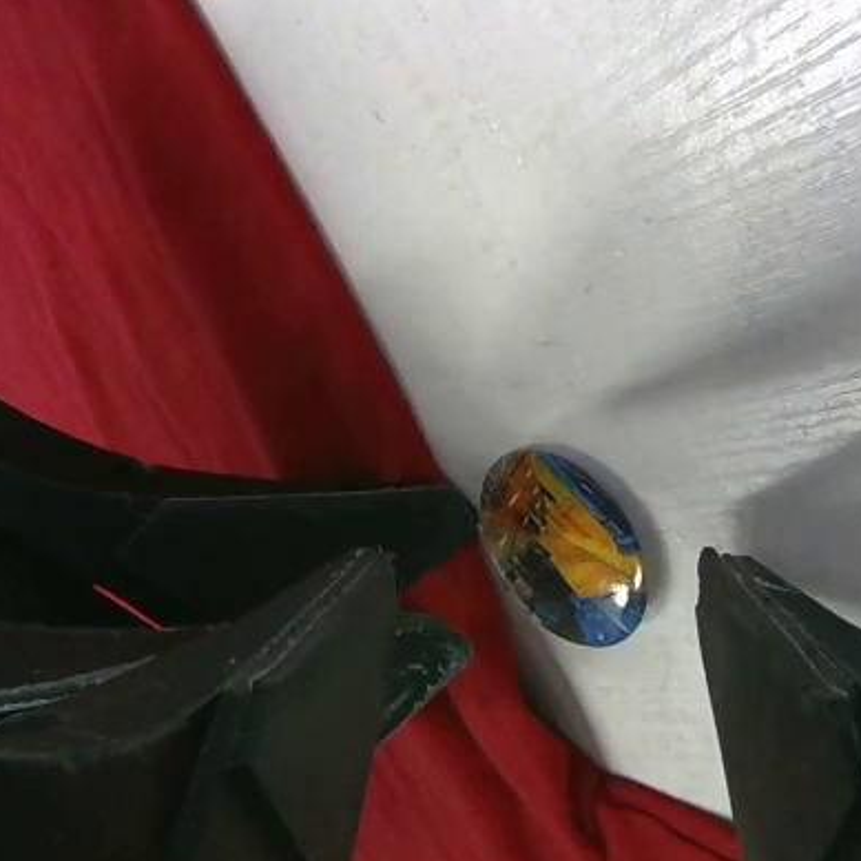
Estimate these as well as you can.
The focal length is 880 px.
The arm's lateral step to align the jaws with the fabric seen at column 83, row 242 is 13.0 cm left.
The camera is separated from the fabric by 24.6 cm.
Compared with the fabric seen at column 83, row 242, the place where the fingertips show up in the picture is lower.
